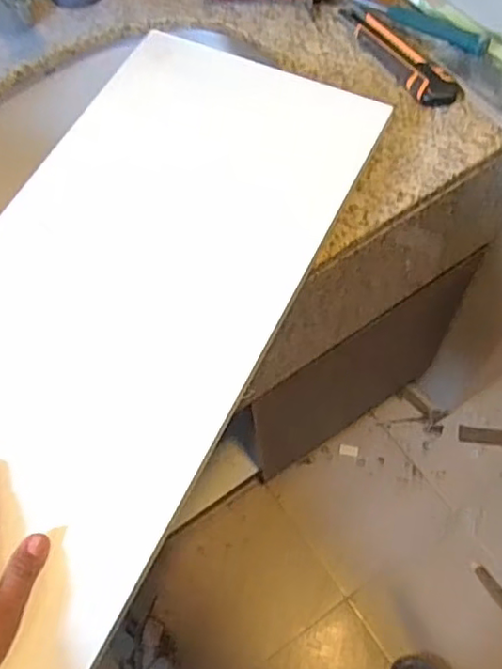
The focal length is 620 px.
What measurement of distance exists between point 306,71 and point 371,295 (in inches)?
11.21

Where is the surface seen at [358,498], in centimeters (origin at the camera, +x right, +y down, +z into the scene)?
(24.5, 37.3, 141.2)

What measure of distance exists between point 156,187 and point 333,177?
186 millimetres

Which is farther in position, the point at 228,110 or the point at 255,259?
the point at 228,110

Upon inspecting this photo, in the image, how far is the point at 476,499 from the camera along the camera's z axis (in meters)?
1.38

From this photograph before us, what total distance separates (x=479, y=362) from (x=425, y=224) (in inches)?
22.81

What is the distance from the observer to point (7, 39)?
0.80 m

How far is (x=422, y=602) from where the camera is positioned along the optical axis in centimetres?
132.4

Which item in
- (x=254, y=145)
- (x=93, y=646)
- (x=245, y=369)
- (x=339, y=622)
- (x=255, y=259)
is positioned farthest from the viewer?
(x=339, y=622)

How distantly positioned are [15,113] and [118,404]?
450mm

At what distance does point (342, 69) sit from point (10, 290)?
0.47 metres

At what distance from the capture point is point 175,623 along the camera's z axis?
130.8cm

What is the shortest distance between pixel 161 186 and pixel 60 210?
0.352ft

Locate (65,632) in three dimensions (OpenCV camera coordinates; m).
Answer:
(-0.137, 0.221, 0.460)

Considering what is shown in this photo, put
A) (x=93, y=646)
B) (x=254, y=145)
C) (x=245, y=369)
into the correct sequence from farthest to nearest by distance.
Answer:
(x=254, y=145) → (x=245, y=369) → (x=93, y=646)

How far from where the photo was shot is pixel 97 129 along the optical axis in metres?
0.68

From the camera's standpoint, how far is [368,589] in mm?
1351

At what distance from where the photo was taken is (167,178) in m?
0.66

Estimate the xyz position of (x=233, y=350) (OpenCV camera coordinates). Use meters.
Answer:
(-0.016, 0.014, 0.553)

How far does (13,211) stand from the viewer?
2.025 feet

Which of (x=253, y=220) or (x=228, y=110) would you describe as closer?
(x=253, y=220)

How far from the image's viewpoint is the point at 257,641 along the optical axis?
131.4 cm

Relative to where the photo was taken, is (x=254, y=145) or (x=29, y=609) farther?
(x=254, y=145)
